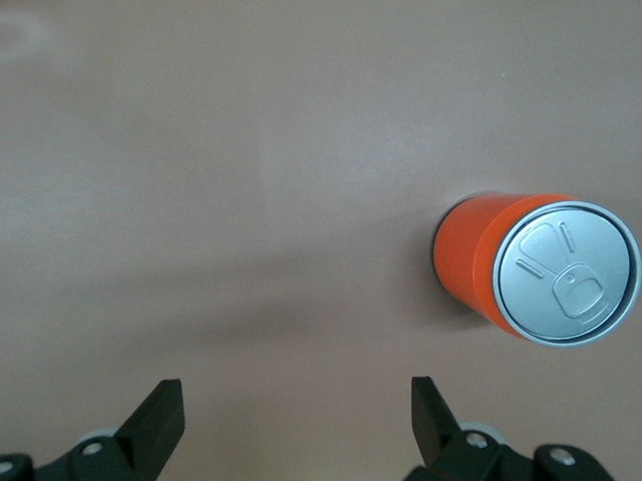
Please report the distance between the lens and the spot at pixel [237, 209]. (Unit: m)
0.605 metres
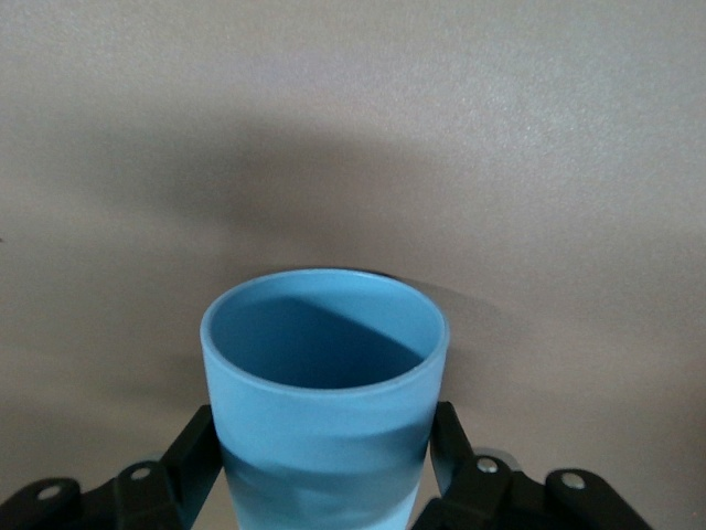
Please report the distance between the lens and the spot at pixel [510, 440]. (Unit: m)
0.173 metres
